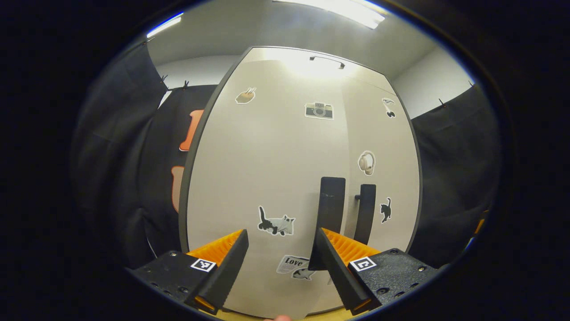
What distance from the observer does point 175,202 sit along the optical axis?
574mm

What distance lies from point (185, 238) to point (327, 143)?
0.309 m

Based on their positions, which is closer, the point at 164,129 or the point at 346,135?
the point at 346,135

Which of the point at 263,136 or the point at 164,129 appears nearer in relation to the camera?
the point at 263,136

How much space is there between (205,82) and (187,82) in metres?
0.182

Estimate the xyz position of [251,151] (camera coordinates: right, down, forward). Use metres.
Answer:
(-0.051, -0.020, 0.218)

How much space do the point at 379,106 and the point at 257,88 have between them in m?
0.301

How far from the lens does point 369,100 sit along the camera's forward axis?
0.921ft

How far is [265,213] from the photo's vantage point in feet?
0.623

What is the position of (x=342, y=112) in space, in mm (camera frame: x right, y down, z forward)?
(118, -116, 256)

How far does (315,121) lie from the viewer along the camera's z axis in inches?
9.58

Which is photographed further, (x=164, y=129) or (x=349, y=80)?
(x=164, y=129)

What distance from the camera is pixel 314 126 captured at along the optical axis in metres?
0.239

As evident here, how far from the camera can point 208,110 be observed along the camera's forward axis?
9.21 inches

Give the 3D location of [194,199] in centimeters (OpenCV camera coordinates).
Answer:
(-14.3, 6.7, 18.8)

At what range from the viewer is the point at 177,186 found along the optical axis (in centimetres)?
58.8

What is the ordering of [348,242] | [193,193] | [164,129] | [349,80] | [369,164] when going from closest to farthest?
[348,242]
[193,193]
[369,164]
[349,80]
[164,129]

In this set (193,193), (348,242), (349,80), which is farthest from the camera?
(349,80)

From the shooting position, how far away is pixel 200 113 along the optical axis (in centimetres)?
69.2

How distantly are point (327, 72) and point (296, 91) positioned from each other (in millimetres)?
146

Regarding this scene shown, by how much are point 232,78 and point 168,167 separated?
0.655 metres

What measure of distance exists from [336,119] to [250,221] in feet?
0.816

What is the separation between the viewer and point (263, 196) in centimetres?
19.8
